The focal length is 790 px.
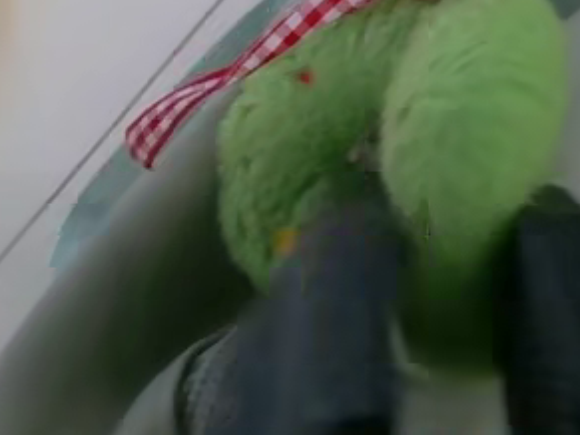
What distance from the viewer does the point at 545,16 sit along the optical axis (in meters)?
0.09

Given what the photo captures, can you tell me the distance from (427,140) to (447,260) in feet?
0.04

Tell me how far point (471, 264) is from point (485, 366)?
1.3 cm

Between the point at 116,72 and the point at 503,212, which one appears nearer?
the point at 503,212

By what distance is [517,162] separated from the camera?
79 millimetres

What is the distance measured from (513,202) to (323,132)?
0.101 ft

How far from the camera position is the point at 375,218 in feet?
0.26

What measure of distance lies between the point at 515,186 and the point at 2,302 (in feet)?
0.79

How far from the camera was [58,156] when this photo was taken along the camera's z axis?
317mm

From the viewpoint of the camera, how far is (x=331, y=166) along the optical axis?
103 mm

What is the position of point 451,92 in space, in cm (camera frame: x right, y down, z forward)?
(1.7, -1.3, 7.9)

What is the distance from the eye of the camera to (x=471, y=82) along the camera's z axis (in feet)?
0.26

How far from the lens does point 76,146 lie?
31.9 cm

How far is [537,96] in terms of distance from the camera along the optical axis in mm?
81

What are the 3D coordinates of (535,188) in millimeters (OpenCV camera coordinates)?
(26, -3, 82)

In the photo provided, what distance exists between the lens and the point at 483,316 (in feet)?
0.27

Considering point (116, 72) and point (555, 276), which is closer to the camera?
point (555, 276)

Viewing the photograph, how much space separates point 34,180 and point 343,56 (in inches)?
9.30

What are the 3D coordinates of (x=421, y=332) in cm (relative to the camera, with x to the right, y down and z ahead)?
(1.4, 1.2, 8.5)

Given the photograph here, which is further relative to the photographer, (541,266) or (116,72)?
(116,72)
